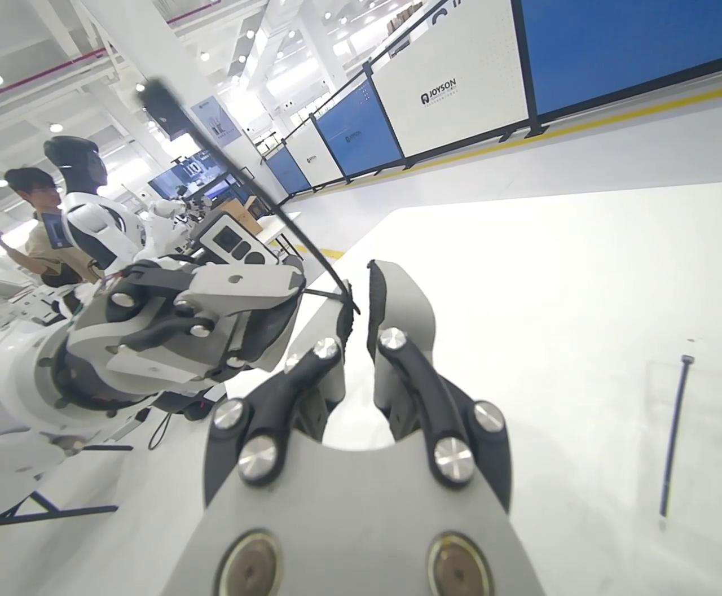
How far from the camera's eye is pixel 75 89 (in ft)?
14.574

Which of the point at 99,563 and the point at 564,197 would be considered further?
the point at 99,563

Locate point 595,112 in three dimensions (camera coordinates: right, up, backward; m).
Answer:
(1.575, 1.190, -1.727)

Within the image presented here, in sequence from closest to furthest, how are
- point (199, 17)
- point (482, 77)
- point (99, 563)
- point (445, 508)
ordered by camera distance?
point (445, 508), point (99, 563), point (482, 77), point (199, 17)

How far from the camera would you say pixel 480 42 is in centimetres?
181.8

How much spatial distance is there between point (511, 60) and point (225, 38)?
18.938ft

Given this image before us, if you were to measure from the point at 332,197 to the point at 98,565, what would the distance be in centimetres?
364.3

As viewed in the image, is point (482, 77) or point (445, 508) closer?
point (445, 508)

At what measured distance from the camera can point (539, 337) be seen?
257 mm

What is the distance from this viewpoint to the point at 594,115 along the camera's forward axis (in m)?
1.715

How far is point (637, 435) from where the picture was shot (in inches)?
6.90

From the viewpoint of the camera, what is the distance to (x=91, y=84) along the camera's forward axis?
4.415 meters

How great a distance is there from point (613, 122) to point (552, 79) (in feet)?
1.661

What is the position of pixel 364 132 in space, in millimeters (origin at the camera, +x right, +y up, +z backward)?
(-1, 1828, -3000)

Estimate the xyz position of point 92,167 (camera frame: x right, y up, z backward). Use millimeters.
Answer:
(-1357, 596, -1238)

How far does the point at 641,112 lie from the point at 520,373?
225.9cm

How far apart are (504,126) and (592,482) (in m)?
2.605

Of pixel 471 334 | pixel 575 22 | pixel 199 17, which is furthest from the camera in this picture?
pixel 199 17

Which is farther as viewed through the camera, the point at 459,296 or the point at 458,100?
the point at 458,100

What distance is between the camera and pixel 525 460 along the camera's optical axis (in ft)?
0.641

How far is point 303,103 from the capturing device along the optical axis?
17.599ft

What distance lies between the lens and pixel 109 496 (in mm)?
1511

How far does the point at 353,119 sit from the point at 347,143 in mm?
324
